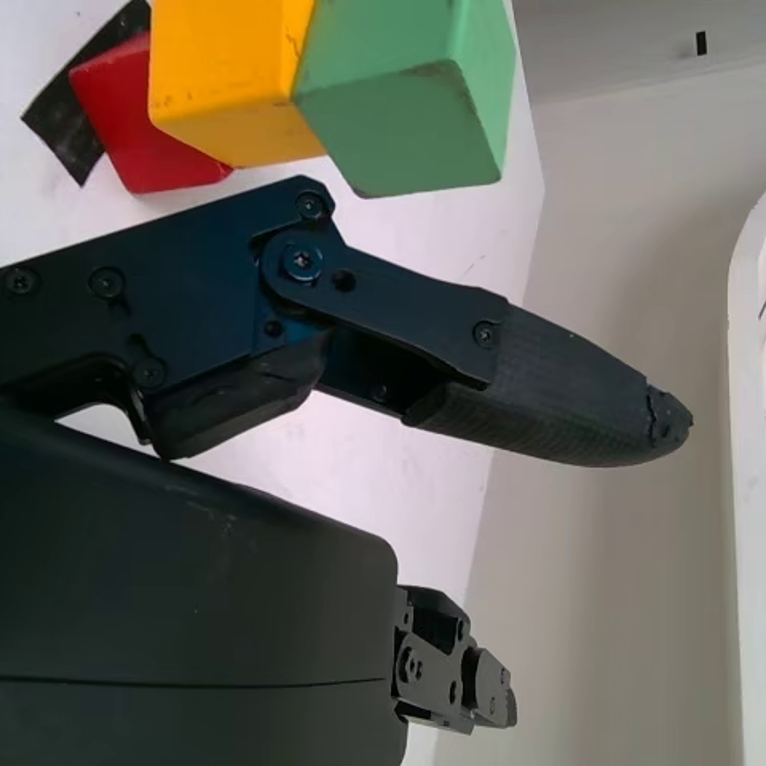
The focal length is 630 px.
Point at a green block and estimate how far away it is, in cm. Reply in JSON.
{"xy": [407, 90], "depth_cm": 15.7}
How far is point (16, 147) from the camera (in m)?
0.203
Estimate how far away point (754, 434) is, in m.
0.628
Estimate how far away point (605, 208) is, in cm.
93.8
